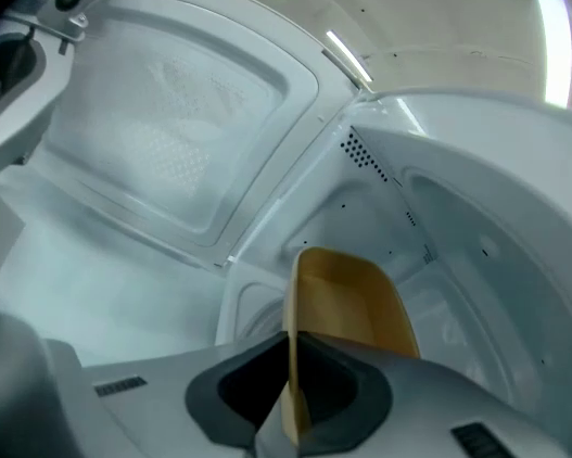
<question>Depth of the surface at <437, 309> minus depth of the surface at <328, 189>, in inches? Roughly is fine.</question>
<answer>1in</answer>
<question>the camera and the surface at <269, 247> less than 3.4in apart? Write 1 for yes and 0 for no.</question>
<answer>0</answer>
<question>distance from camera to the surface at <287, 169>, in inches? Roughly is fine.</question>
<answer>5in</answer>
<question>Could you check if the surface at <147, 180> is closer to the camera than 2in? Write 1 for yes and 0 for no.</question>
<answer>0</answer>
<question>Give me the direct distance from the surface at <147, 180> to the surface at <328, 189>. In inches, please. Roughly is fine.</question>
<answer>7in</answer>
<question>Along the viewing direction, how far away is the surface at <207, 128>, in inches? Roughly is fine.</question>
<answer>4in</answer>
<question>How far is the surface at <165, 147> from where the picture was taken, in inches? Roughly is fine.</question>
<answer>5in</answer>
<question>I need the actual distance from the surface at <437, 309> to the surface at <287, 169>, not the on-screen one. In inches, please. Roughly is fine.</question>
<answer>11in</answer>
